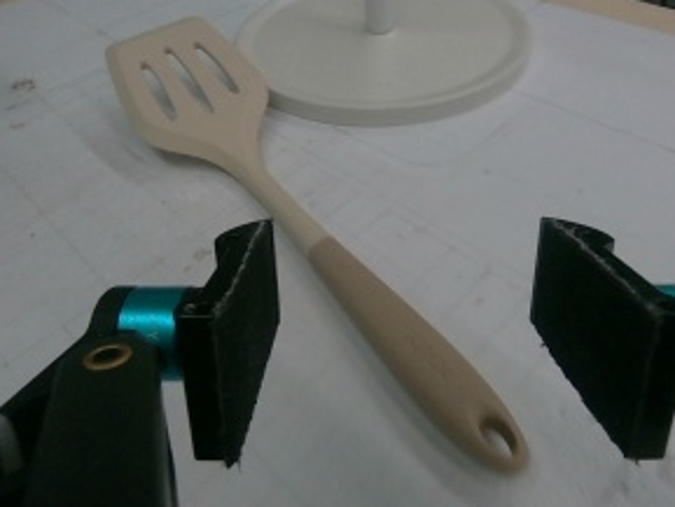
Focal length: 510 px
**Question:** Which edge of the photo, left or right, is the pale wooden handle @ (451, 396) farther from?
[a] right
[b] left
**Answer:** b

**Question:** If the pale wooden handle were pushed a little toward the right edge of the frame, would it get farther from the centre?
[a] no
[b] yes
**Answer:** b

